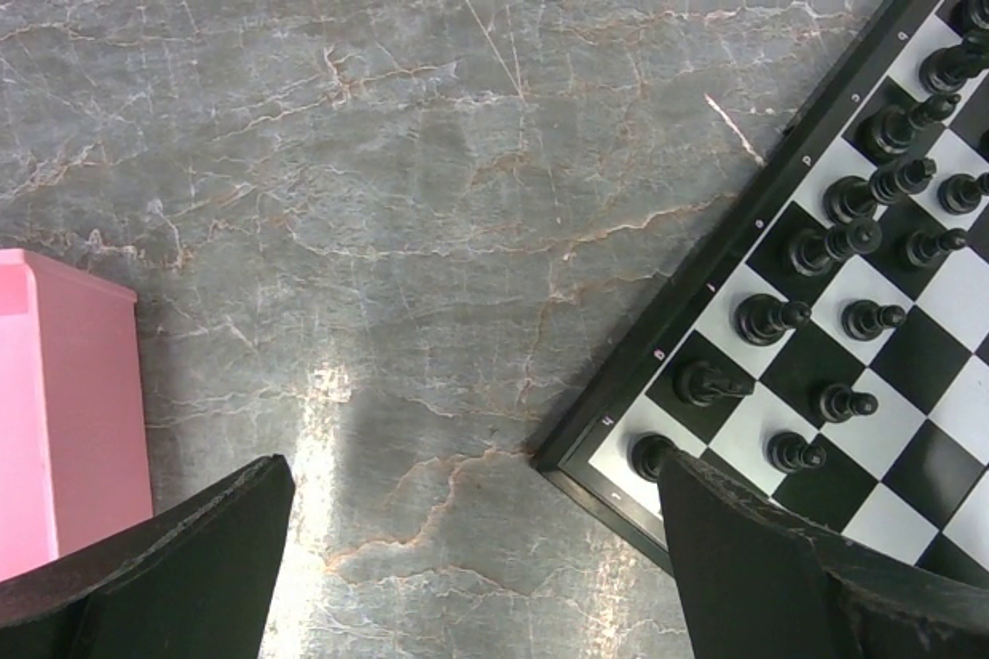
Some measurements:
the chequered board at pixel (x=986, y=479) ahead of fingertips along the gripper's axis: 6.0 cm.
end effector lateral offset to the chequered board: 19.9 cm right.
